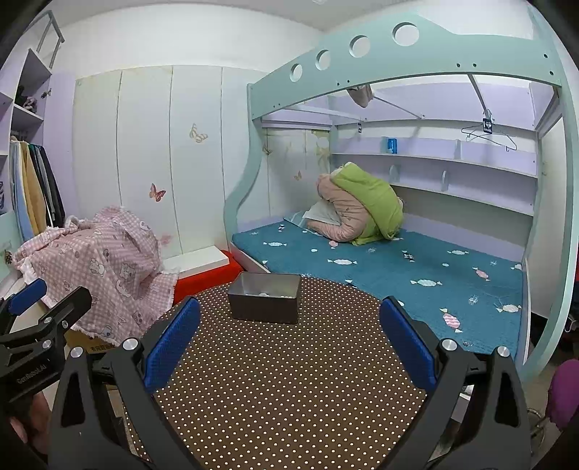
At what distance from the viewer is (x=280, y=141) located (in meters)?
1.813

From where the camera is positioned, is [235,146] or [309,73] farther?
[235,146]

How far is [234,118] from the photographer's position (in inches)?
60.23

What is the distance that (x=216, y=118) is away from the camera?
4.769 ft

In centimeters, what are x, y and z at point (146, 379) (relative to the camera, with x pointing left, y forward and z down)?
(5.1, 5.5, 5.1)

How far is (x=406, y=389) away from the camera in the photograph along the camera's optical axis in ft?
0.813

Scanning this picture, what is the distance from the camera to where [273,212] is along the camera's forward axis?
1.961 m

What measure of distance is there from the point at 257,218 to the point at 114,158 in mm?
1264

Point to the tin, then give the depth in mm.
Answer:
(265, 298), 420 mm

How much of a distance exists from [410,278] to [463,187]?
82.0cm

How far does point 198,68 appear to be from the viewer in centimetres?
123.2

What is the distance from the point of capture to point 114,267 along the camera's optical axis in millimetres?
742

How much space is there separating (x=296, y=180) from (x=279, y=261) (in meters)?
0.962

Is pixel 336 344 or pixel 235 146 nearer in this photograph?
pixel 336 344

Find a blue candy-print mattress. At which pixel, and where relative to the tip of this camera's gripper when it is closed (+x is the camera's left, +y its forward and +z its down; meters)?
[416,275], offset (-0.689, 0.928, 0.178)

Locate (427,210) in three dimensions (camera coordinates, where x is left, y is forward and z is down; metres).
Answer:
(-1.084, 1.510, -0.200)

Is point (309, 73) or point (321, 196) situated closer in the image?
point (309, 73)

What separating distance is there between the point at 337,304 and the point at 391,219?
1.159m

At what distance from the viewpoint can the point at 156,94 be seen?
44.51 inches
